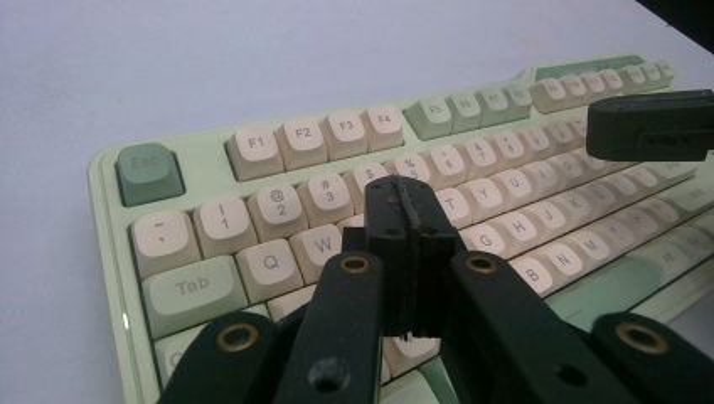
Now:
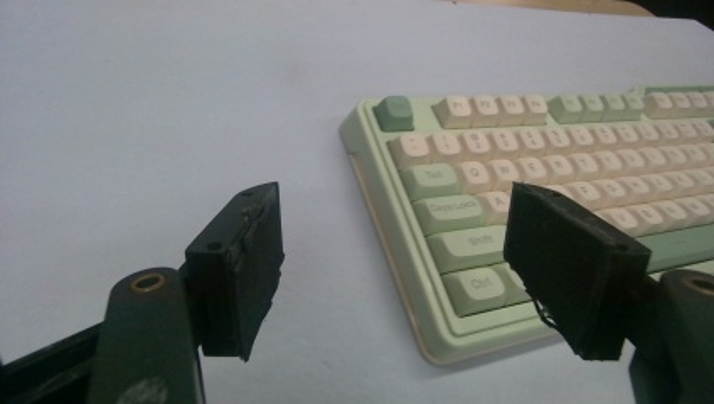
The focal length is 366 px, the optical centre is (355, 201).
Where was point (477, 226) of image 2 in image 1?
hidden
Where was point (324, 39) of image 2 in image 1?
[110, 33]
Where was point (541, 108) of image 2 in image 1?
[393, 125]
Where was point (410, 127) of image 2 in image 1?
[174, 191]
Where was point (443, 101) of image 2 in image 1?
[233, 138]
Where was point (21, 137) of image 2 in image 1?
out of view
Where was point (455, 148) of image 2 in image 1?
[240, 224]
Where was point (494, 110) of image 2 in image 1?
[317, 140]
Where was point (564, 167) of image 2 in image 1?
hidden
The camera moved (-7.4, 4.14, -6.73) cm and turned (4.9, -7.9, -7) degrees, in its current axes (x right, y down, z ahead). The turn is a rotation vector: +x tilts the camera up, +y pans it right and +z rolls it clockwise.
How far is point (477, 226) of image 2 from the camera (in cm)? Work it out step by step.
Same point in image 1: hidden, so can't triangulate
Depth ~ 16.9 cm
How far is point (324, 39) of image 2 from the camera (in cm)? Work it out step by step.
Same point in image 1: (110, 33)
Lens distortion: small
With the camera's turn undone = (110, 33) rotated by (-4.9, 7.9, 7) degrees = (202, 58)
Parallax in x = 202 - 324 = -122 px
Pixels from centre = 202 - 355 = -153 px
Depth = (focal length * move right - pixels from centre * move ahead) / parallax = (366 * (-7.4) - (-153) * (-6.73)) / (-122) = (-2708.4 - 1029.69) / (-122) = -3738.09 / (-122) = 30.6 cm
